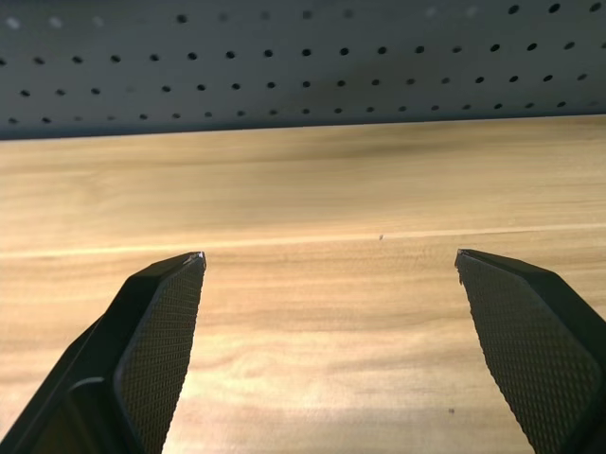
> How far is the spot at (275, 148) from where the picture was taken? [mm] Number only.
283
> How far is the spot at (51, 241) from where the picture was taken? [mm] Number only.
241
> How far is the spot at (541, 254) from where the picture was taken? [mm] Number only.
228
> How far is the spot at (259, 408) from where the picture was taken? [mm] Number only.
185
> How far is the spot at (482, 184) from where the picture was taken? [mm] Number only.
259
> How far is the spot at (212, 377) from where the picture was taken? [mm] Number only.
193
